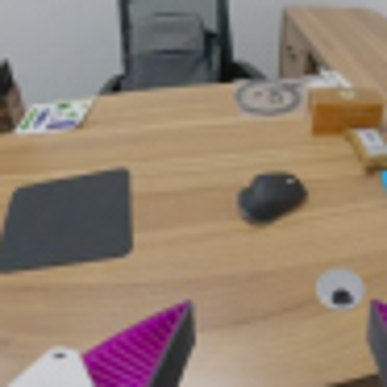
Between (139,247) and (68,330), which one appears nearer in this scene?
(68,330)

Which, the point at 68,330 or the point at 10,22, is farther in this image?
the point at 10,22

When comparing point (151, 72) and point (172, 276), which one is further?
point (151, 72)

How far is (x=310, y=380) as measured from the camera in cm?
37.6

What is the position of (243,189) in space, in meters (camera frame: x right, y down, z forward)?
(0.081, -0.007, 0.598)

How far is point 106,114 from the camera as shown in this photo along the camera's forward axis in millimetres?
861

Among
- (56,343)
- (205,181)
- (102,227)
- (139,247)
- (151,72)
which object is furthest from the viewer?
(151,72)

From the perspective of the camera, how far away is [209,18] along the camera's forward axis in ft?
4.190

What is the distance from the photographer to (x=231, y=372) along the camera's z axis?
15.76 inches

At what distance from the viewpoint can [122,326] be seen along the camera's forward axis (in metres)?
0.462

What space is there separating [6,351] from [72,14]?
1841 mm

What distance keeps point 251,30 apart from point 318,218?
5.248 feet

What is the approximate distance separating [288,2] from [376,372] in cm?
187.5

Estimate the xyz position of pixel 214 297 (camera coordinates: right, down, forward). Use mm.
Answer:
(24, 140, 481)

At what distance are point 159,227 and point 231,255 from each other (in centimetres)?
12.7

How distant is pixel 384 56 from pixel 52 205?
3.529ft

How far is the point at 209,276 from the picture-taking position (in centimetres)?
50.6

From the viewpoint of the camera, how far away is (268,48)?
1914 millimetres

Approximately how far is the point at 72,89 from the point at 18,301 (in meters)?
1.834

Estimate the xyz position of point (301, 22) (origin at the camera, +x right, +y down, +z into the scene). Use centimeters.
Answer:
(39.8, -67.3, 127.5)

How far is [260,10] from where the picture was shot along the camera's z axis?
5.810 feet

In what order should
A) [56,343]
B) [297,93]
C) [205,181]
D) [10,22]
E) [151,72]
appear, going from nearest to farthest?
[56,343]
[205,181]
[297,93]
[151,72]
[10,22]

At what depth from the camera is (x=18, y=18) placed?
69.22 inches
